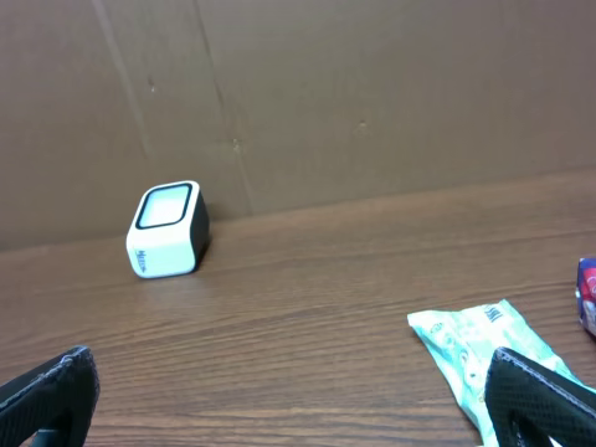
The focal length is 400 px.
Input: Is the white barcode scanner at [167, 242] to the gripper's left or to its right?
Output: left
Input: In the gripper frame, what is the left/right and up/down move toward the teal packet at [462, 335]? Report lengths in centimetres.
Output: 13.1 to the right, then 13.5 down
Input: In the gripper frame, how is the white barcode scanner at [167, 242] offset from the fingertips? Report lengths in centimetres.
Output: 15.9 to the left, then 16.7 down, then 38.4 forward
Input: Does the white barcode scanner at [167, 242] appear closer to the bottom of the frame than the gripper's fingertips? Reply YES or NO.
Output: NO
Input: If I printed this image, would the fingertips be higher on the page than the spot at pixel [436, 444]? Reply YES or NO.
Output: YES
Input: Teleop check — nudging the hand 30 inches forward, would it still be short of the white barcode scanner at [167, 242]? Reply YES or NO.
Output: NO
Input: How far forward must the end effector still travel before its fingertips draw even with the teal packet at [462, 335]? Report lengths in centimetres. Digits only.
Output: 17.2
